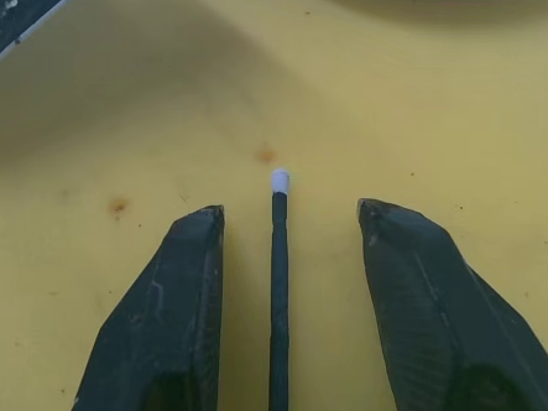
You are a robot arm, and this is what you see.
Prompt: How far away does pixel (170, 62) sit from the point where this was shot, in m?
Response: 0.139 m

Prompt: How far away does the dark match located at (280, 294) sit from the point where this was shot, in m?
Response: 0.100 m

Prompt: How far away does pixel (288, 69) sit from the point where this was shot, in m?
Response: 0.140 m

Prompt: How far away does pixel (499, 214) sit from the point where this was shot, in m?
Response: 0.112 m

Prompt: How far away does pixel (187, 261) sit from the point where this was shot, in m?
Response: 0.077 m

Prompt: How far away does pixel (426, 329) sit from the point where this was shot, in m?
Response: 0.070 m

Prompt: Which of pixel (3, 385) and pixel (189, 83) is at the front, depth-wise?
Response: Pixel (3, 385)

